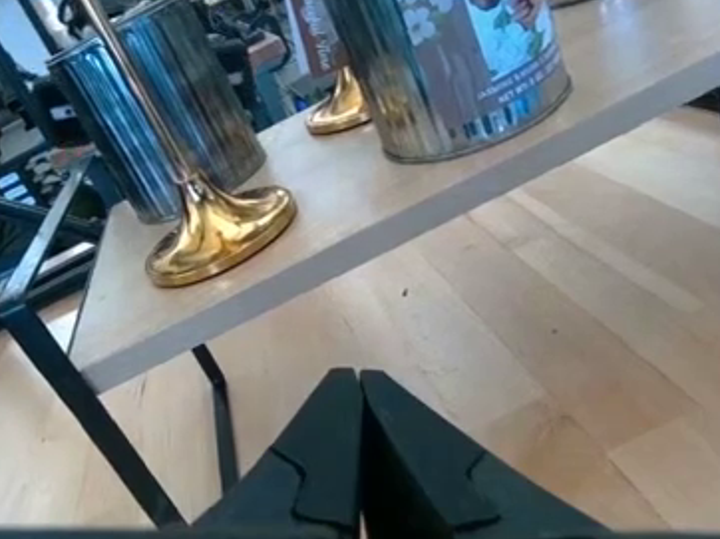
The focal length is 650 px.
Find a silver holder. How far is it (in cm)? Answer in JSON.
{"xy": [464, 34], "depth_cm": 21.0}
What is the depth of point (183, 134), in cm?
30.5
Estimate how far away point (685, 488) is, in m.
0.250
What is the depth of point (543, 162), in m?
0.219
